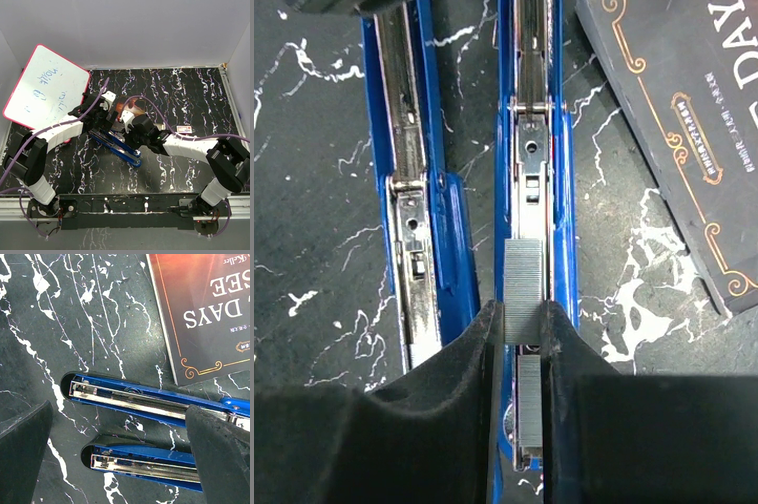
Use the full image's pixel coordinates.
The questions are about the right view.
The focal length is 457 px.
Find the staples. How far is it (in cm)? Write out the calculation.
Pixel: (525, 279)
Opposite edges: (523, 238), (523, 343)
Size in pixels = 343 - 238 = 105 px
Real size ≈ 3.5 cm
Distance from the camera = focal length × real size / size in pixels = 457 × 3.5 / 105 = 15.2 cm
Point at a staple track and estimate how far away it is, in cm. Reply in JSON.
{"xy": [529, 157], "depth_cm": 16.9}
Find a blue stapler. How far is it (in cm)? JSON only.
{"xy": [447, 226], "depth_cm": 18.2}
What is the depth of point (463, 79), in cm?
19.5
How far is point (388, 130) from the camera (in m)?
0.172
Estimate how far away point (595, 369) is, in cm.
8.8
